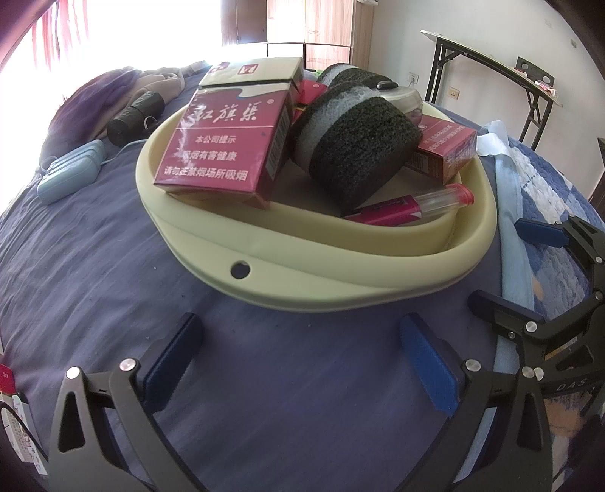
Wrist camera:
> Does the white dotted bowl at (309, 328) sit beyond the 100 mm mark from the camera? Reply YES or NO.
white dotted bowl not found
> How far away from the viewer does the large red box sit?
roughly 82 mm
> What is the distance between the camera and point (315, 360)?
roughly 97 mm
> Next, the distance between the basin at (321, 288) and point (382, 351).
roughly 49 mm
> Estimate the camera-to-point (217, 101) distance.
roughly 88 mm
